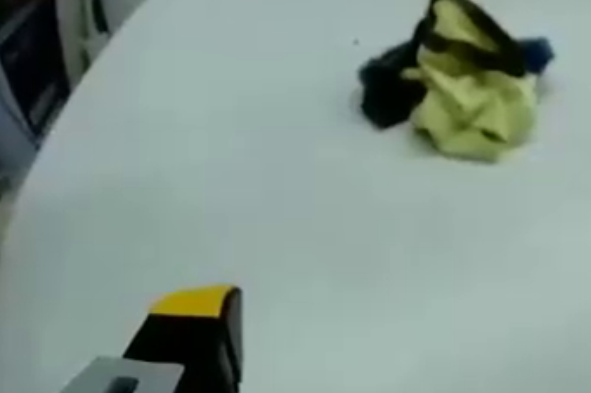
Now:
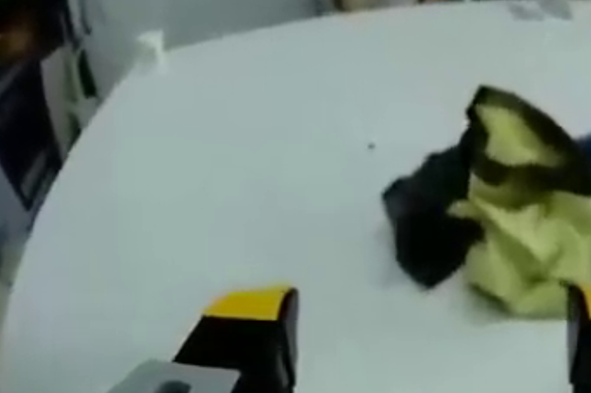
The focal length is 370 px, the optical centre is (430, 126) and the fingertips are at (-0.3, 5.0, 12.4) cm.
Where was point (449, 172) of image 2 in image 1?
[408, 49]
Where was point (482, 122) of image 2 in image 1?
[434, 11]
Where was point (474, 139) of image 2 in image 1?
[427, 23]
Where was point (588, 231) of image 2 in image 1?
[509, 100]
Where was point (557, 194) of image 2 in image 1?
[490, 72]
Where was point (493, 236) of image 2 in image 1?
[432, 91]
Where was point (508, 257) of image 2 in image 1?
[442, 106]
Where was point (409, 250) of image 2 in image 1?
[371, 100]
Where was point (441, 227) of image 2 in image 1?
[395, 84]
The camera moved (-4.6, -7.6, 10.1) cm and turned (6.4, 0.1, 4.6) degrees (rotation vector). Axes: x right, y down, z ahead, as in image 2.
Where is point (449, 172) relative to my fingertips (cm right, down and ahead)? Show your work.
In image 1: (408, 49)
Lens distortion: small
With the camera's turn undone = (408, 49) rotated by (-6.4, -0.1, -4.6) degrees = (403, 93)
Disparity in y = 93 − 172 = -79 px
Pixels from centre = 93 − 126 = -33 px
Depth = (focal length × move down − pixels from centre × move ahead) / disparity = (370 × (-7.6) − (-33) × 10.1) / (-79) = (-2812 − (-333.3)) / (-79) = -2478.7 / (-79) = 31.4 cm
Right of the camera = (x − centre x) × depth / focal length = (449 − 430) × 31.4 / 370 = 1.6 cm
Down from the camera = (y − centre y) × depth / focal length = (172 − 126) × 31.4 / 370 = 3.9 cm
Offset = (right, down, depth) − fingertips = (1.6, 3.9, 31.4) − (-0.3, 5.0, 12.4) = (1.9, -1.1, 19.0) cm
Would closing now pinch that exact spot? no
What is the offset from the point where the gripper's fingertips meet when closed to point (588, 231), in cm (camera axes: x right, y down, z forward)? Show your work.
In image 1: (509, 100)
Lens distortion: too large to triangulate
Depth by eye ≈ 27.3 cm
Right of the camera ≈ 12.8 cm
Down from the camera ≈ 8.5 cm
Offset = (right, down, depth) − fingertips = (12.8, 8.5, 27.3) − (-0.3, 5.0, 12.4) = (13.1, 3.5, 14.9) cm
Would closing now pinch that exact spot? no
